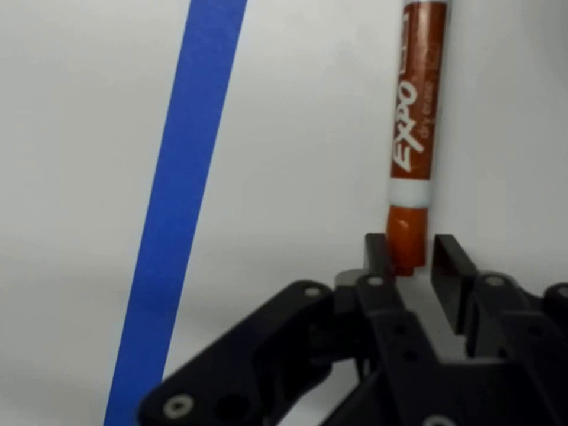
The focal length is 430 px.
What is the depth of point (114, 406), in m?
0.211
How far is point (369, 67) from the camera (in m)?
0.178
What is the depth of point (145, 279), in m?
0.200
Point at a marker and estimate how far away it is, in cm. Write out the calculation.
Pixel: (418, 118)
Opposite edges: (392, 135), (434, 139)
Span in the image = sqrt((434 - 392)^2 + (139 - 135)^2) = 42 px
Actual span: about 1.6 cm
Distance from the camera = focal length * actual span / span in the image = 430 * 1.6 / 42 = 16.4 cm
